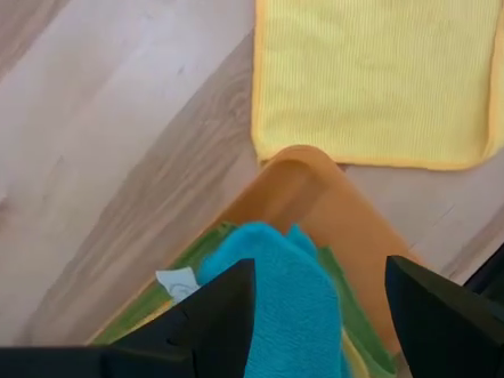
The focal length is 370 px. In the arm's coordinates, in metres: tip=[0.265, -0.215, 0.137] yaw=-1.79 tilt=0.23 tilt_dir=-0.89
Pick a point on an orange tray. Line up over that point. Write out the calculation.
Orange tray: at (309, 187)
Where the gripper would land: (271, 203)
Gap right in the image ≈ 0.025 m
Gap up in the image ≈ 0.010 m
Image right, in the arm's axes = (cos(yaw), sin(yaw)) = (cos(-1.79), sin(-1.79)) = (-0.217, -0.976)
Image up, in the arm's axes = (-sin(yaw), cos(yaw)) = (0.976, -0.217)
Move = gap right × image right + gap up × image up = 0.025 × (-0.217, -0.976) + 0.010 × (0.976, -0.217) = (0.004, -0.027) m
Target = tip + move = (0.265, -0.215) + (0.004, -0.027) = (0.269, -0.242) m
Distance to move = √(0.004² + (-0.027)²) = 0.027 m
Already lined up (within 0.02 m)? 0.027 ≥ 0.02, so no
